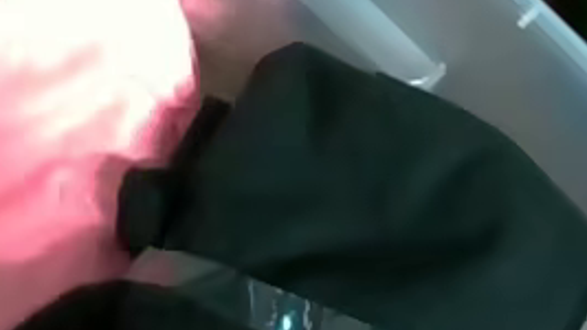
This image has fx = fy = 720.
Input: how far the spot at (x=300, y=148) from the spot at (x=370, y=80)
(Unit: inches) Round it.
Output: 1 in.
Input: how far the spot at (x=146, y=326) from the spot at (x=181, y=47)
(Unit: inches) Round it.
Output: 4 in.
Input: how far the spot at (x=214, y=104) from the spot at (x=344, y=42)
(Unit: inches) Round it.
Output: 2 in.
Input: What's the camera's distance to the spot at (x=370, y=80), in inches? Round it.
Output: 8 in.
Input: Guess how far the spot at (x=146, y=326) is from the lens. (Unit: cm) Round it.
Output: 18 cm.
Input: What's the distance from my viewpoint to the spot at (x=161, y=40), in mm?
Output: 242 mm.
